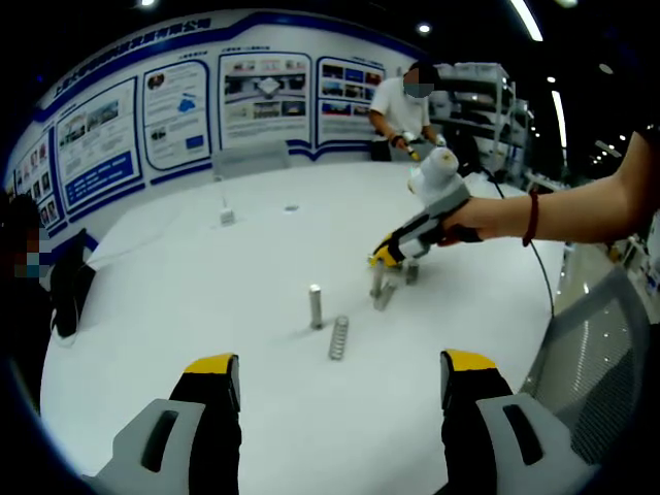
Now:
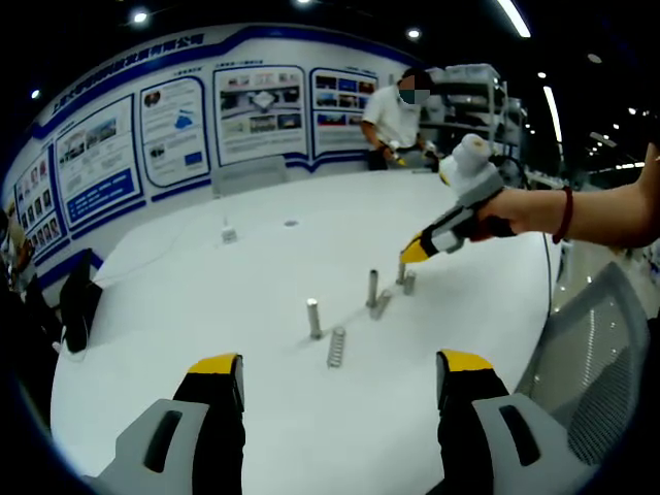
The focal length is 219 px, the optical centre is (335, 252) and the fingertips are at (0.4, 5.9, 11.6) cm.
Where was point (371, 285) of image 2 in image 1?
[376, 273]
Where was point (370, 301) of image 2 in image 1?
[375, 290]
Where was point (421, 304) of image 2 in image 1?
[425, 297]
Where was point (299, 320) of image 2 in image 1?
[299, 308]
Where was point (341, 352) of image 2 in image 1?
[343, 344]
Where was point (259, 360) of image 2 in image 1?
[256, 350]
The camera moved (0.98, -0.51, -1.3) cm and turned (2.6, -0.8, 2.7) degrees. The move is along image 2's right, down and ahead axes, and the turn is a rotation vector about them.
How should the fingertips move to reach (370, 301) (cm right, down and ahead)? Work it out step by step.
Match in image 1: (375, 290)
Lens distortion: too large to triangulate
Estimated depth ≈ 30.2 cm
Right of the camera ≈ 5.0 cm
Down from the camera ≈ 6.9 cm
Offset = (right, down, depth) − fingertips = (5.0, 6.9, 30.2) − (0.4, 5.9, 11.6) = (4.6, 1.0, 18.6) cm
Between the fingers? no
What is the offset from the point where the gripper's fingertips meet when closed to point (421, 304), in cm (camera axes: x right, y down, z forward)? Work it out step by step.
Match in image 1: (425, 297)
Lens distortion: small
Without the rotation = (425, 297) rotated by (-2.6, 0.8, -2.7) degrees = (432, 303)
Parallax in x = 432 − 421 = 11 px
Pixels from centre = 432 − 335 = 97 px
Depth = (focal length × move right − pixels from centre × move ahead) ÷ parallax = (219 × 0.98 − 97 × (-1.3)) ÷ 11 = (214.62 − (-126.1)) ÷ 11 = 340.72 ÷ 11 = 31.0 cm
Right of the camera ≈ 13.1 cm
Down from the camera ≈ 8.0 cm
Offset = (right, down, depth) − fingertips = (13.1, 8.0, 31.0) − (0.4, 5.9, 11.6) = (12.7, 2.1, 19.4) cm
Between the fingers? no
